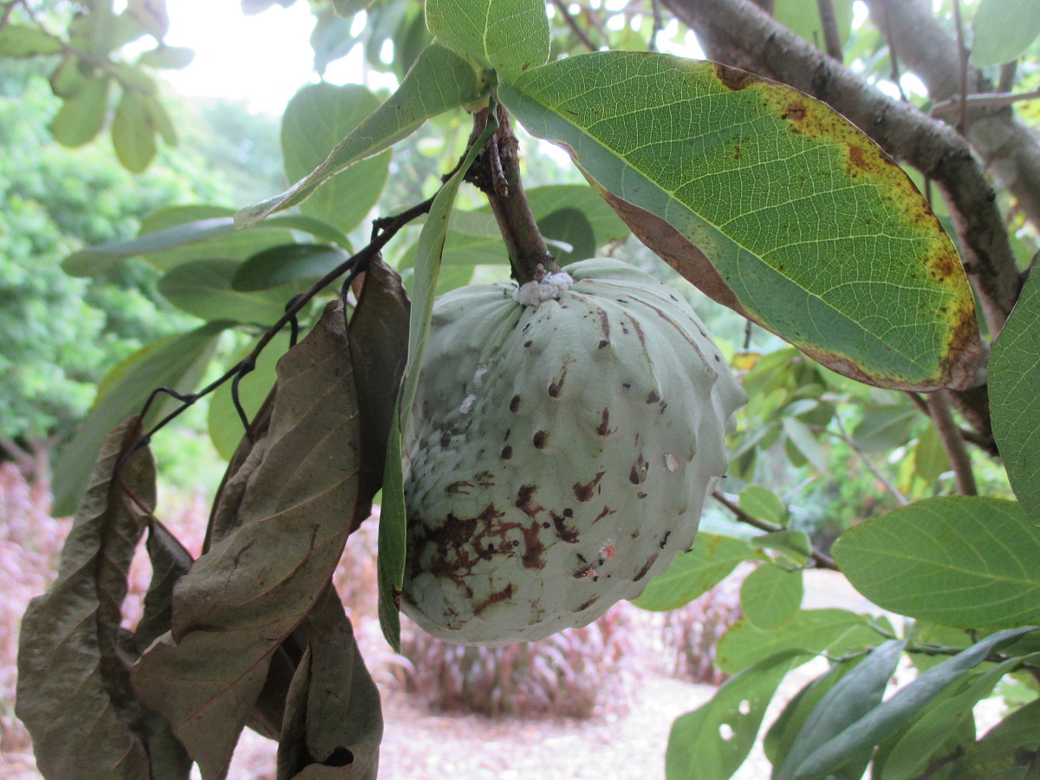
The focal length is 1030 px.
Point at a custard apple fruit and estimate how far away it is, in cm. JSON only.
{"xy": [557, 449], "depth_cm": 25.8}
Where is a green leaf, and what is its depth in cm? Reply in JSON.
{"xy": [407, 397], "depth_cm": 24.1}
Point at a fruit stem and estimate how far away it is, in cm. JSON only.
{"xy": [510, 201], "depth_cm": 28.0}
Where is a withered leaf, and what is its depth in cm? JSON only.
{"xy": [378, 368], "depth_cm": 28.6}
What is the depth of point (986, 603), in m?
0.315
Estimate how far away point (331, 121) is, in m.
0.394
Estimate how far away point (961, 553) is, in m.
0.315
